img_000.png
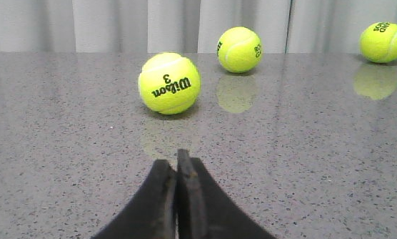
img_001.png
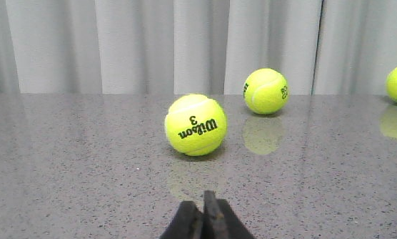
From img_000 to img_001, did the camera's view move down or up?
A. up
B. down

A

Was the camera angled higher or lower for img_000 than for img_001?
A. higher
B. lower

B

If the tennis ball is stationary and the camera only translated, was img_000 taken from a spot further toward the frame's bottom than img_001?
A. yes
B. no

A

